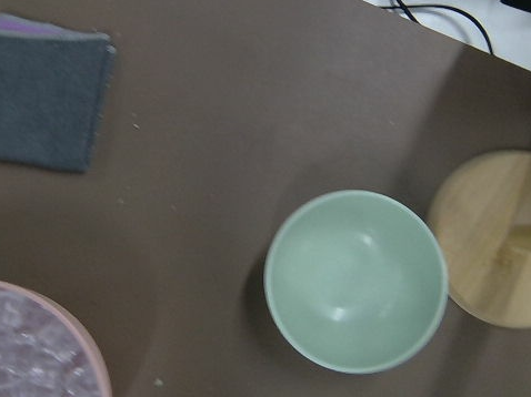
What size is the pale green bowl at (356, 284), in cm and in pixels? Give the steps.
True size ≈ 13.5 cm
Edges: (264, 282), (447, 282)
Size in pixels = 447 - 264 = 183 px
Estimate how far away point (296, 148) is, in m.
0.45
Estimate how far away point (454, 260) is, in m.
0.43
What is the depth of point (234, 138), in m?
0.45
